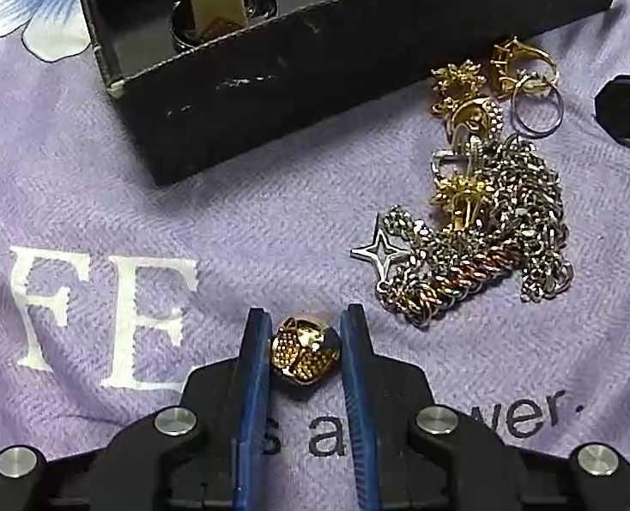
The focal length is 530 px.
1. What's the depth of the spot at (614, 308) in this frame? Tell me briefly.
Estimated at 0.126 m.
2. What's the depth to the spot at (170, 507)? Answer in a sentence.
The depth is 0.069 m.
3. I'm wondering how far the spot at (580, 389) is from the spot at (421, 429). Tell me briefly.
Just about 0.062 m.
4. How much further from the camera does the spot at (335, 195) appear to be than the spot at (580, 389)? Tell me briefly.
About 0.029 m.
